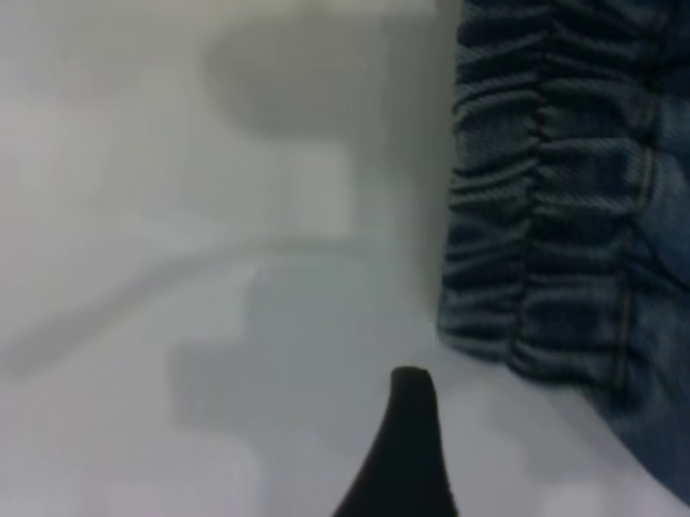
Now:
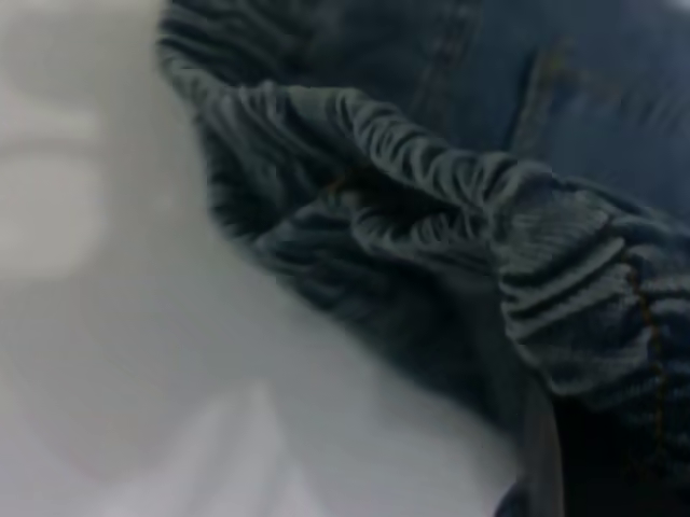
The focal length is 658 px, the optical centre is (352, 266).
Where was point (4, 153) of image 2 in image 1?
out of view
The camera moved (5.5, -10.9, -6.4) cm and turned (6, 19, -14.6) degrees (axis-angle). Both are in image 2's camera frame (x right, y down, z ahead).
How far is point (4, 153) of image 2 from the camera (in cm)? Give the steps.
Same point in image 1: out of view, so can't triangulate
Depth ≈ 28.5 cm
